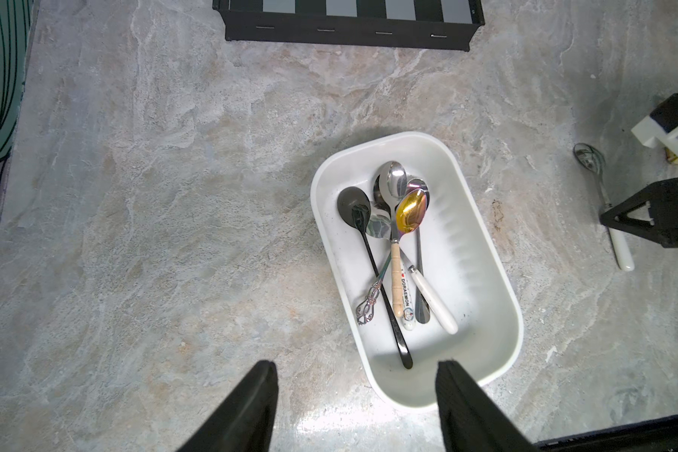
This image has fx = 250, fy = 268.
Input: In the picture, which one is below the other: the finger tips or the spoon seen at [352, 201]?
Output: In the picture, the finger tips are below the spoon seen at [352, 201].
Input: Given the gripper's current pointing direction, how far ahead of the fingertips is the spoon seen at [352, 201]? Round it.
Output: 23 centimetres.
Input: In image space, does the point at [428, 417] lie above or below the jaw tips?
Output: The point at [428, 417] appears below the jaw tips in the photo.
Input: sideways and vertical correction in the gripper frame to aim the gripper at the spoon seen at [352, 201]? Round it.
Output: Left: 1 centimetre; down: 2 centimetres.
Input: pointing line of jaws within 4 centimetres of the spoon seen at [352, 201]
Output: Yes.
